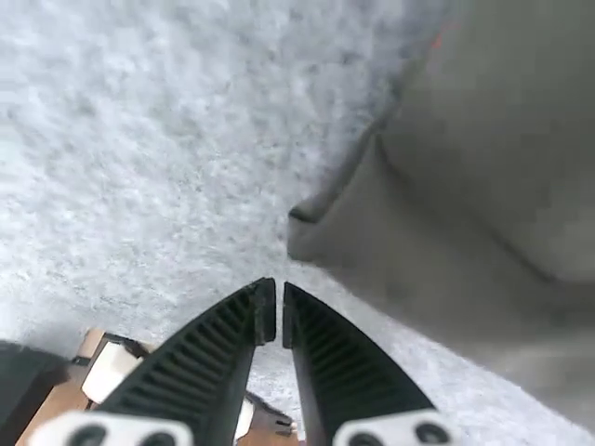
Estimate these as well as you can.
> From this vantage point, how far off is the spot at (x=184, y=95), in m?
0.122
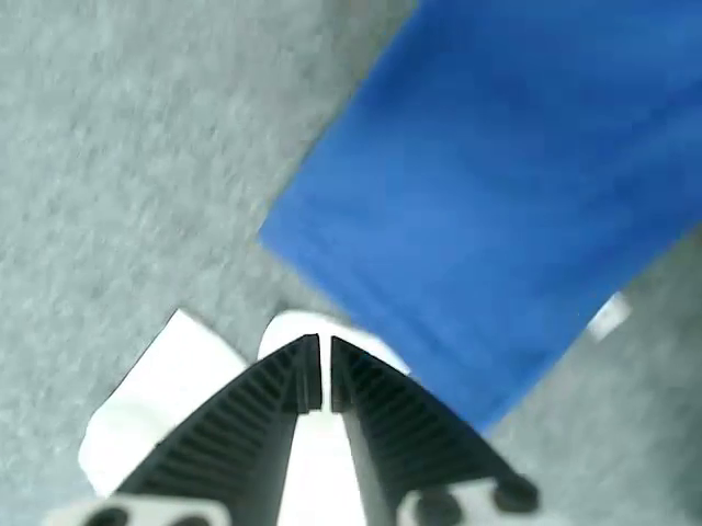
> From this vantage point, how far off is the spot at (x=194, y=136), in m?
0.263
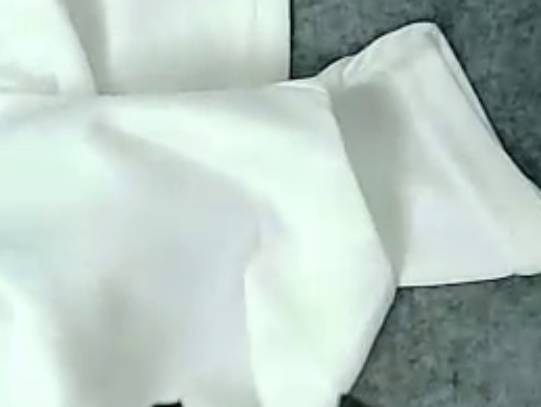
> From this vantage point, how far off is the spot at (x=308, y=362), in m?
0.251
